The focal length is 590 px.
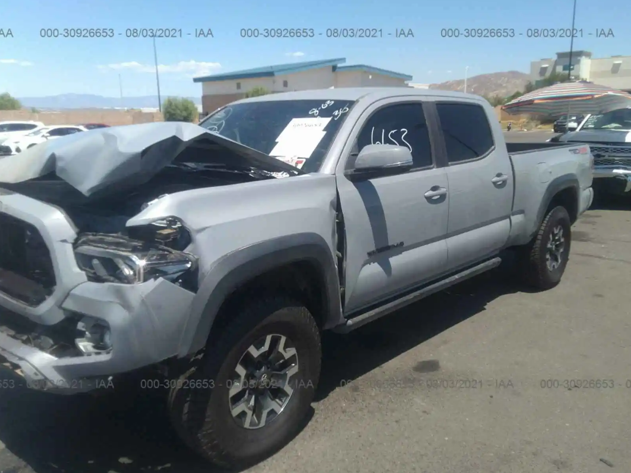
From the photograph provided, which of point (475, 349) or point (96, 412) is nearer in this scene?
point (96, 412)

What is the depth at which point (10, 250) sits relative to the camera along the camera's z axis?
3.14 m

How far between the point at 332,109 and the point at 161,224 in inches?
69.1

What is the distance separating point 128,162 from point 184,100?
46362mm

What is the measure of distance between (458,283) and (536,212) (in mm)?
1358

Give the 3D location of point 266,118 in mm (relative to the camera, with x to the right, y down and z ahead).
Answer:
(-353, -853, 4287)

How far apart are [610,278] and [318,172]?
15.1ft

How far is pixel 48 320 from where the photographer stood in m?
2.77

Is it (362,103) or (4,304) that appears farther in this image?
(362,103)

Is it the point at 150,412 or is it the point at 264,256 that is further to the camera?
the point at 150,412

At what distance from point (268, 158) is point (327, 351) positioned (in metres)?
1.90

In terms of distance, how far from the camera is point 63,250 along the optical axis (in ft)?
9.00

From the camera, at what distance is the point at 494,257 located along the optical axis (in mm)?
5274

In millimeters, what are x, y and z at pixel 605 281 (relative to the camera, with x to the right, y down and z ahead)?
(3223, 502, 6456)

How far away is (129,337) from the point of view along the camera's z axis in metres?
2.55

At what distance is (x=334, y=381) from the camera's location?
13.8ft

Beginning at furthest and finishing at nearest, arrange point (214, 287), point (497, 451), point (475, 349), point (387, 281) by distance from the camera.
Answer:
point (475, 349), point (387, 281), point (497, 451), point (214, 287)

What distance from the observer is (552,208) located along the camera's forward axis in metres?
5.92

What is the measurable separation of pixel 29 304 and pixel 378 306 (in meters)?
2.13

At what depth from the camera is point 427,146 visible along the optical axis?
14.4ft

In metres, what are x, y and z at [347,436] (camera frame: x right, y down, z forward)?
(0.19, 1.19, 3.49)

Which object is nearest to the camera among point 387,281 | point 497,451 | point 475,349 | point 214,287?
point 214,287

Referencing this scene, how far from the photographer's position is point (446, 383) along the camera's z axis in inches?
163
